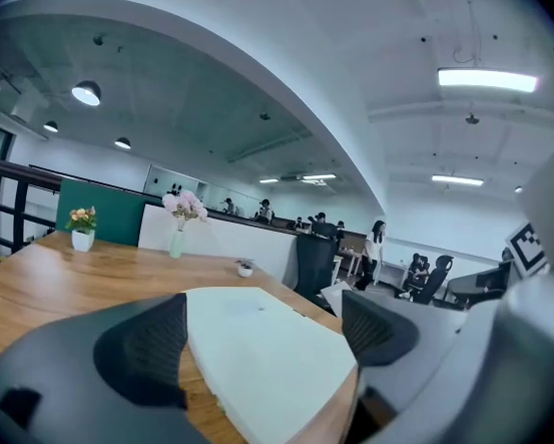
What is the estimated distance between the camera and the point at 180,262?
55.7cm

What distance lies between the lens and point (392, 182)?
4100 millimetres

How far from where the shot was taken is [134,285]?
0.970 ft

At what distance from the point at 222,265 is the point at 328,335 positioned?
569 mm

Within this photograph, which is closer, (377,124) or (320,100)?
(320,100)

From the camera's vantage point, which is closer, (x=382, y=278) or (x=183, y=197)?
(x=183, y=197)

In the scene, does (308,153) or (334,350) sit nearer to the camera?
(334,350)

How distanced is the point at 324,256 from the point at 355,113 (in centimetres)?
226.9

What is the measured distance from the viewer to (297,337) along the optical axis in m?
0.231

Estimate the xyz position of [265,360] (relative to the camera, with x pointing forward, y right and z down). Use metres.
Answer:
(0.158, -0.012, 0.183)

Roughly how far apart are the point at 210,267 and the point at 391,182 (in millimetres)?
5441

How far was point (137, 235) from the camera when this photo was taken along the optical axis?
20.55 inches

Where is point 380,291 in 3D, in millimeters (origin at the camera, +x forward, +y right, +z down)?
(3256, 2621, 1740)

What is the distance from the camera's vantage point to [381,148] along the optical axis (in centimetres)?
302.5

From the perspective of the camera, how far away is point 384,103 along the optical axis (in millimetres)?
1998

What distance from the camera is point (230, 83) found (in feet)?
7.231

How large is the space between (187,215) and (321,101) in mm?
1715

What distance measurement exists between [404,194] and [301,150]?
3401 millimetres

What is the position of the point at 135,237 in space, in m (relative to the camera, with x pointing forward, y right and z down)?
(0.518, -0.629, 0.069)

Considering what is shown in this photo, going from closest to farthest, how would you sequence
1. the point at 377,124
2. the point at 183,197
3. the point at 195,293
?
the point at 195,293
the point at 183,197
the point at 377,124

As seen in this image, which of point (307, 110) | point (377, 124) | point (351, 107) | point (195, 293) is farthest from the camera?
point (377, 124)

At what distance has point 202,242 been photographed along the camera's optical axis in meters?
0.727

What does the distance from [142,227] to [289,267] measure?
1071 millimetres
